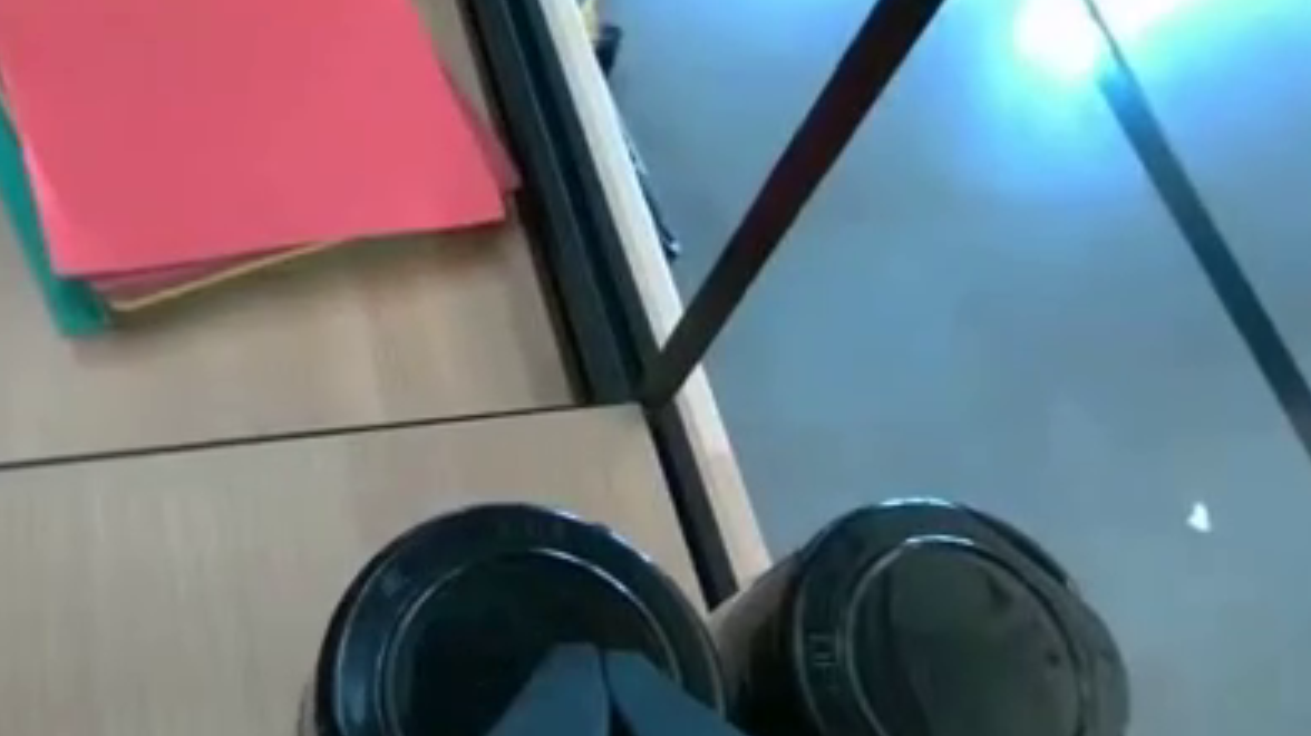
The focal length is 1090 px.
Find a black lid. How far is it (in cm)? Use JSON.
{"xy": [503, 580], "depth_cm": 11.3}
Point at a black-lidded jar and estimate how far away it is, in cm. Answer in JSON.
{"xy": [921, 654], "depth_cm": 11.6}
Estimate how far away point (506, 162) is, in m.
0.308
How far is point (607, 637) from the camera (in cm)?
11.2
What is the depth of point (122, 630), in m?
0.203
